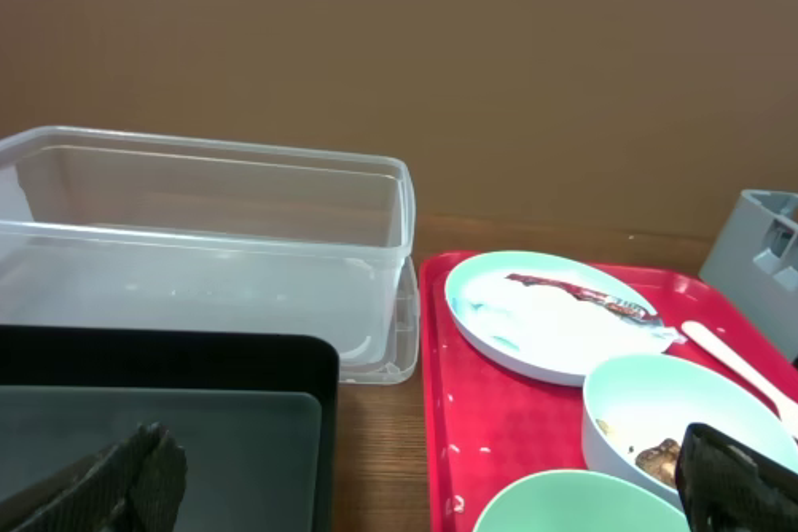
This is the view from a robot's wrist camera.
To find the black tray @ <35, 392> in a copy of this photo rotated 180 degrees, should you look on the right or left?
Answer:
Right.
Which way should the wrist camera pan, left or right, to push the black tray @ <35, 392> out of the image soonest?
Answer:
Right.
